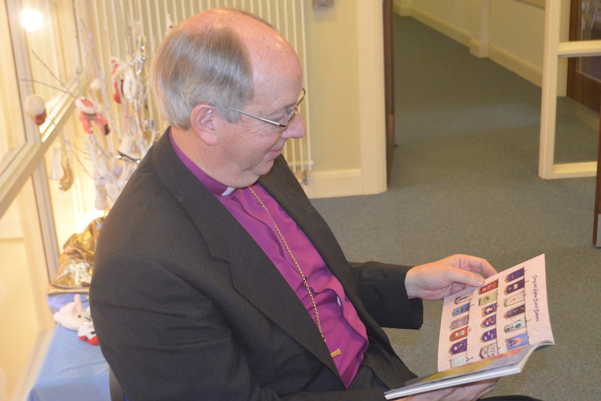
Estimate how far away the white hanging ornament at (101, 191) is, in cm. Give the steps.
Edges: (101, 176), (100, 210)
Physical size ≈ 11.1 cm
Size in the image = sqrt((101 - 100)^2 + (210 - 176)^2) = 34 px
Focal length ≈ 660 px
Depth = focal length * physical size / size in the image = 660 * 11.1 / 34 = 215.5 cm
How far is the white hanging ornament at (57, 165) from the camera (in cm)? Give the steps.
Edges: (59, 146), (56, 180)
Physical size ≈ 11.7 cm
Size in the image = sqrt((59 - 56)^2 + (180 - 146)^2) = 34 px
Depth = focal length * physical size / size in the image = 660 * 11.7 / 34 = 227.1 cm
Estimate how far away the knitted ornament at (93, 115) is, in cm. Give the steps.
Edges: (88, 98), (104, 135)
Physical size ≈ 13.1 cm
Size in the image = sqrt((104 - 88)^2 + (135 - 98)^2) = 40 px
Depth = focal length * physical size / size in the image = 660 * 13.1 / 40 = 216.2 cm
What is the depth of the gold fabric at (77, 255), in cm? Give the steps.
Edges: (95, 218), (78, 292)
Physical size ≈ 24.6 cm
Size in the image = sqrt((95 - 78)^2 + (292 - 218)^2) = 76 px
Depth = focal length * physical size / size in the image = 660 * 24.6 / 76 = 213.6 cm
